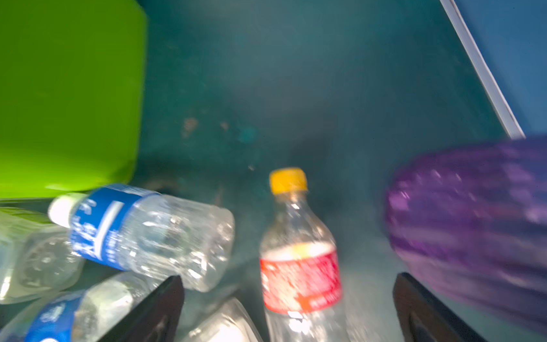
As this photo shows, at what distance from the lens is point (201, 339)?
7.05 inches

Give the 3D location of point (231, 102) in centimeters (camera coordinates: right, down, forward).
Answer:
(-4.6, -7.2, 24.2)

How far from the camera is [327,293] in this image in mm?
138

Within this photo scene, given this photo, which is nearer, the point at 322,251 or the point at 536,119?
the point at 322,251

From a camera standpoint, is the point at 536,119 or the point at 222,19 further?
the point at 222,19

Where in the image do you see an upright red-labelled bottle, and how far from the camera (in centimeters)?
(300, 275), 13.6 centimeters

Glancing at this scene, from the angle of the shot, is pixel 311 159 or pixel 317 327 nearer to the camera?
pixel 317 327

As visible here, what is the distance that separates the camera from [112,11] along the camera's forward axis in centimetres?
22.6

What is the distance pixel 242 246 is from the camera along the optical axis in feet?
0.721

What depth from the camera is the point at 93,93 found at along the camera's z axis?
7.97 inches

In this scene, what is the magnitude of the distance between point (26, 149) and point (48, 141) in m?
0.013

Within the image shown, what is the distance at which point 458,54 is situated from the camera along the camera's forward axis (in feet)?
0.676

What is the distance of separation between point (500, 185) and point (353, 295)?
148 mm

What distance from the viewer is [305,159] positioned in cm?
22.0

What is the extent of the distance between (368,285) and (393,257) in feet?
0.109

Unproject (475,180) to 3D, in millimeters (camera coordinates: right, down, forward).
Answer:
(98, 4, 101)

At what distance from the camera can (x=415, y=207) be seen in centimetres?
13.8

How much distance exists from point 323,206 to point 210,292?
0.136 metres
